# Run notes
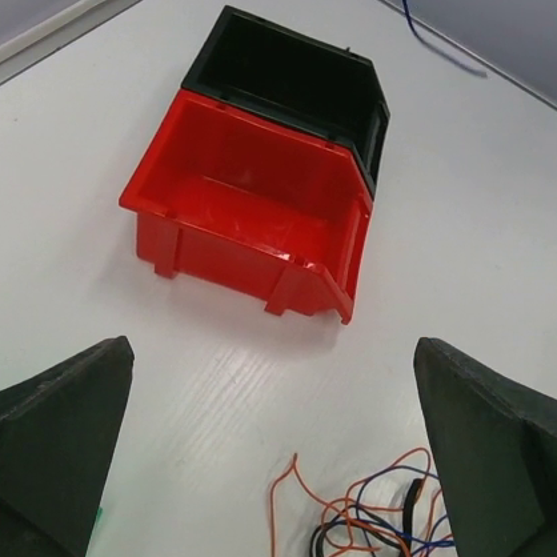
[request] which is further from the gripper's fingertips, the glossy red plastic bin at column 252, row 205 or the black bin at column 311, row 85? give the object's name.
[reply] The black bin.
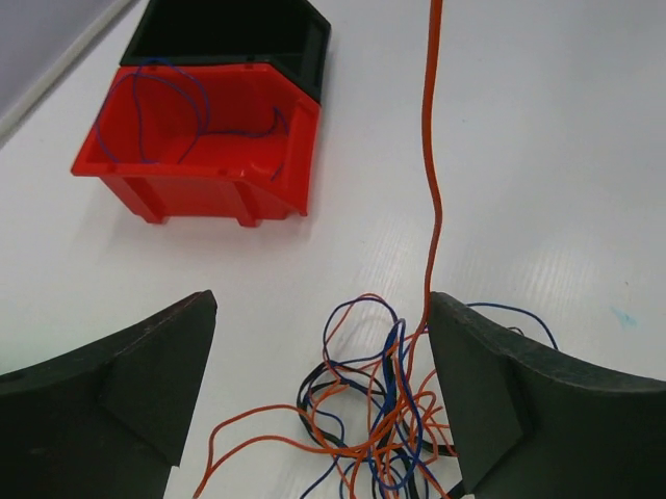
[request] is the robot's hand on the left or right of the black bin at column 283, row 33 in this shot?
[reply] Right.
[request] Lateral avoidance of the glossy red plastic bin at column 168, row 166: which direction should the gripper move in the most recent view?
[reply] Right.
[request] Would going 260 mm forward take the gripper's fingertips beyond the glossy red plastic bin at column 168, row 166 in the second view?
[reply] Yes.
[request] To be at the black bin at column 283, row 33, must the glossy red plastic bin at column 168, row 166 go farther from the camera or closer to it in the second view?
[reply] Farther.
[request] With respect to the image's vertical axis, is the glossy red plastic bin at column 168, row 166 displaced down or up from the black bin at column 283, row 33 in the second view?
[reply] Down.
